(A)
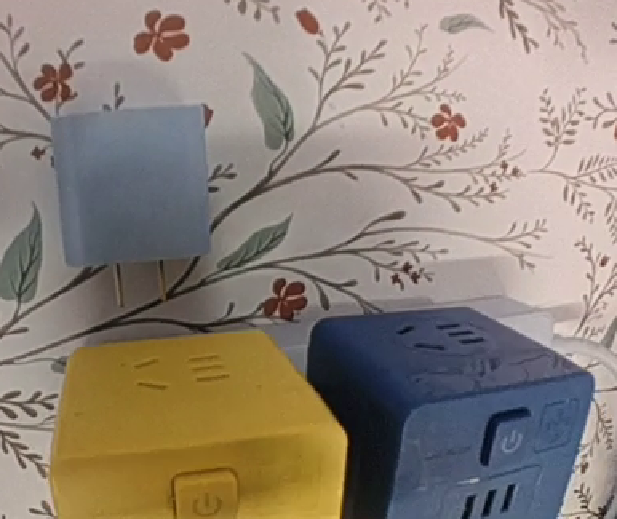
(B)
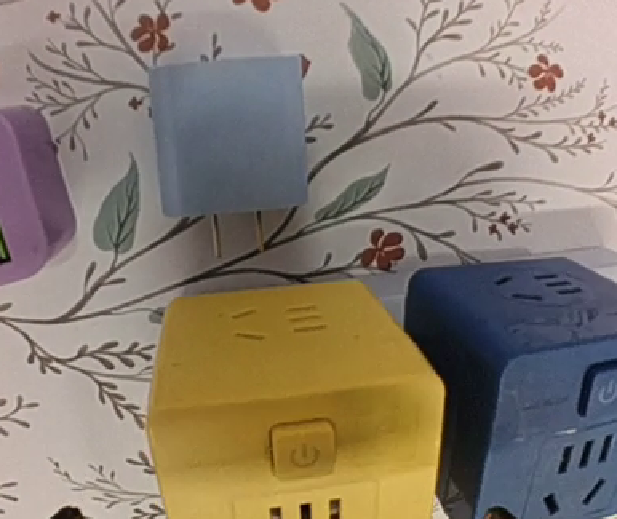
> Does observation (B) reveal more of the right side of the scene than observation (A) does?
no
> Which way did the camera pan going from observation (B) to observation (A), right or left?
right
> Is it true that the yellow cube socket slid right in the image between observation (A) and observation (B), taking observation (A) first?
yes
